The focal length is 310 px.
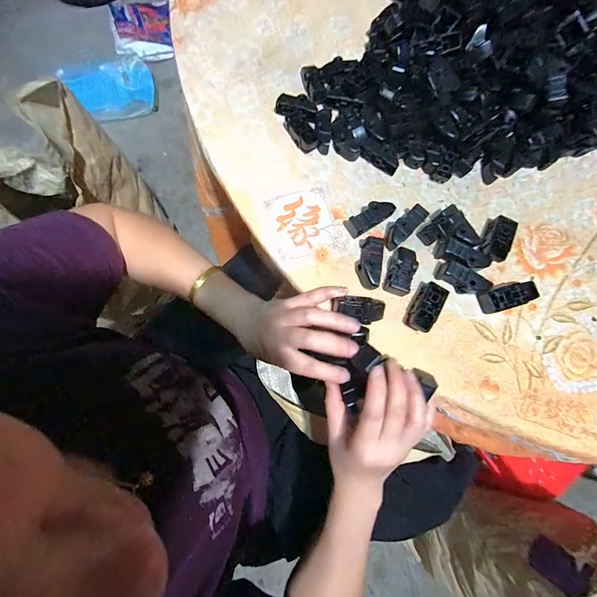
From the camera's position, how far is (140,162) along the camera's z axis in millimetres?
1143

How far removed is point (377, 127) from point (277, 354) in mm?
263

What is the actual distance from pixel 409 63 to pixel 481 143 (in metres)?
0.113

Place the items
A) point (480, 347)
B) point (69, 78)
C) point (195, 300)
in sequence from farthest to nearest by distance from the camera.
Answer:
point (69, 78) → point (195, 300) → point (480, 347)

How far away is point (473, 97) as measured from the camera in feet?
1.034

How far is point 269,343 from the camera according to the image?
0.283 metres

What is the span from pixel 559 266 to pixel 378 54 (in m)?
0.302

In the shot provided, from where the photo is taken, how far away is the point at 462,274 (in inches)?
11.78

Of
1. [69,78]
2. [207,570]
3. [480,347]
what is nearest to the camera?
[207,570]

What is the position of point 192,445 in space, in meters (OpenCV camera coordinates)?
(-0.100, 0.137, 0.288)

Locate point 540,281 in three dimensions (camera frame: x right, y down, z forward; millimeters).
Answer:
(253, -18, 322)

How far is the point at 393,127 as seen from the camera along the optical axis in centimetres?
32.9

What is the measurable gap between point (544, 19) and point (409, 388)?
0.376 m

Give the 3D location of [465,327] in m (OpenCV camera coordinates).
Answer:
(0.169, 0.030, 0.312)

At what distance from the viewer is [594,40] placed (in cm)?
29.1

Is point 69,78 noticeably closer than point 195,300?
No

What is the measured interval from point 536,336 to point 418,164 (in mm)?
216

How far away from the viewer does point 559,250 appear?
32.9cm

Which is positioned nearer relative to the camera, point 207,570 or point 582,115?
point 207,570

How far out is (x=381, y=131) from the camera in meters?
0.332

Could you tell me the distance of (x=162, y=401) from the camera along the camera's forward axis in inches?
11.15

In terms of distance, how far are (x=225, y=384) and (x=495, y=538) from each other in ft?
1.784
